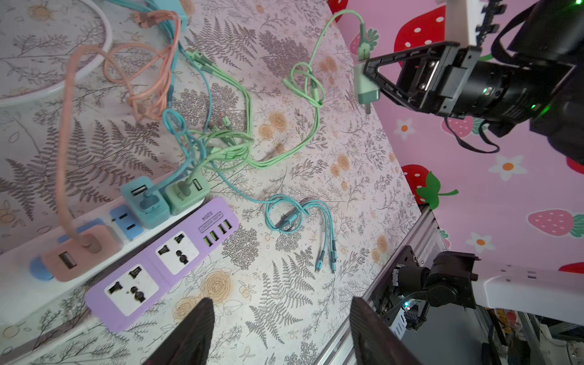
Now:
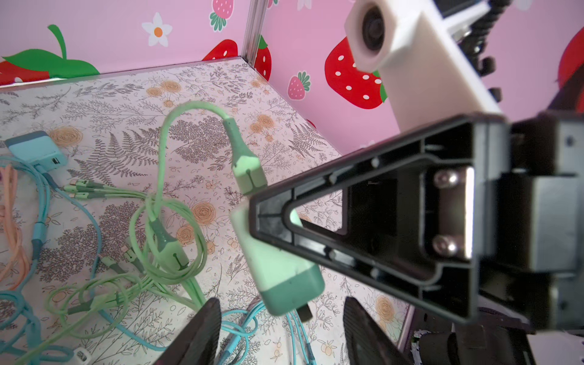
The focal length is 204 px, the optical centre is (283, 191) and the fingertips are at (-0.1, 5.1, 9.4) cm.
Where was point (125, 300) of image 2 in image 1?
[229, 159]
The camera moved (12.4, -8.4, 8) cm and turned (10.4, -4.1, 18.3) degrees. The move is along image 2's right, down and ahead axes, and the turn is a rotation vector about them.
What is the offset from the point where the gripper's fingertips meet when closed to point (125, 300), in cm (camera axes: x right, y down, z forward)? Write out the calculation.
Match in image 1: (229, 159)
Lens distortion: small
Corrected for the turn = (229, 159) rotated by (-10.4, 4.1, -18.3) degrees = (243, 212)
Disparity in x = 243 − 125 = 118 px
Pixels from centre = 243 − 283 = -40 px
Depth = (focal length × move right − pixels from centre × move ahead) / disparity = (204 × 12.4 − (-40) × 8) / 118 = (2529.6 − (-320)) / 118 = 2849.6 / 118 = 24.1 cm
Right of the camera ≈ -18.6 cm
Down from the camera ≈ 12.1 cm
Offset = (right, down, depth) − fingertips = (-18.6, 12.1, 24.1) − (-0.1, 5.1, 9.4) = (-18.5, 7.0, 14.7) cm
Would closing now pinch that exact spot? no
